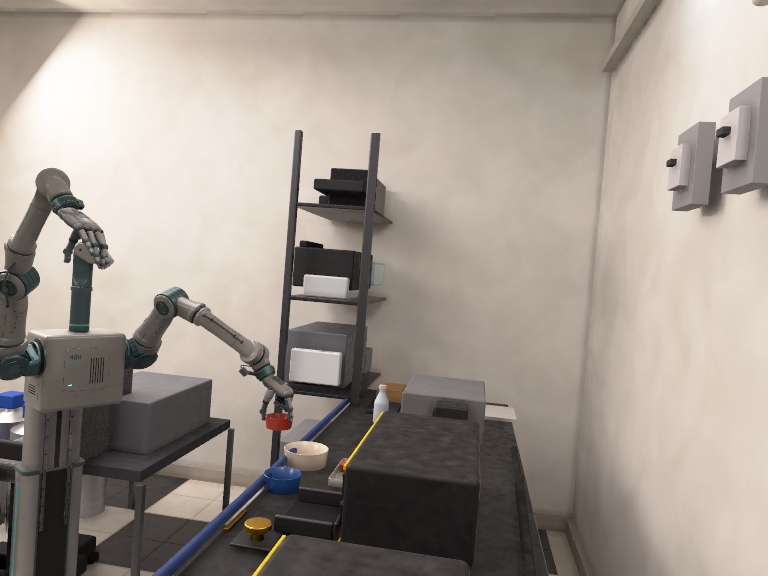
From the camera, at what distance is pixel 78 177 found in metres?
4.18

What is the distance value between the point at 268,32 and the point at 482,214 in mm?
1890

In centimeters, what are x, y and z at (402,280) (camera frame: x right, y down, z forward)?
(12.1, -4.9, 382.8)

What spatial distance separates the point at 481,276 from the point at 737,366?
2.21 m

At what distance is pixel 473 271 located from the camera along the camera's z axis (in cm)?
375.4

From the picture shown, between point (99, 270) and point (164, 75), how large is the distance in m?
1.44

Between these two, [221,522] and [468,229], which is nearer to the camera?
[221,522]

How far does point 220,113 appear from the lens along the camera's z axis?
4005 millimetres

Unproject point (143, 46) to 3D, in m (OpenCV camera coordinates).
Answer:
(-1.676, -1.683, 4.085)

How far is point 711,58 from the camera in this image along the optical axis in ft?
6.43

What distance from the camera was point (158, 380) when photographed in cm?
319.9

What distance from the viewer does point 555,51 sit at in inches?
143.77

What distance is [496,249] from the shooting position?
3.73 m

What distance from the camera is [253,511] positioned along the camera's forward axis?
169.8 cm

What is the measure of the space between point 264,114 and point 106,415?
221.6 cm

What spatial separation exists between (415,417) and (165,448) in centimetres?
147.3

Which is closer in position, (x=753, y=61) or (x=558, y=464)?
(x=753, y=61)

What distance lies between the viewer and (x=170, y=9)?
398.9 cm

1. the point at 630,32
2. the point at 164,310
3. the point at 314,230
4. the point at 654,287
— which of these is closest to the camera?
the point at 164,310

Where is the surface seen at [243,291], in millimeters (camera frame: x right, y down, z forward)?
(-959, 24, 4001)

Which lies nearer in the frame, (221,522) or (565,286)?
(221,522)

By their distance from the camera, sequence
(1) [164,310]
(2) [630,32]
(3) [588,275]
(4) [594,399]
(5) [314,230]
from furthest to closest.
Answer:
1. (5) [314,230]
2. (3) [588,275]
3. (4) [594,399]
4. (2) [630,32]
5. (1) [164,310]

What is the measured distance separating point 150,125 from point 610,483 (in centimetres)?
364.4
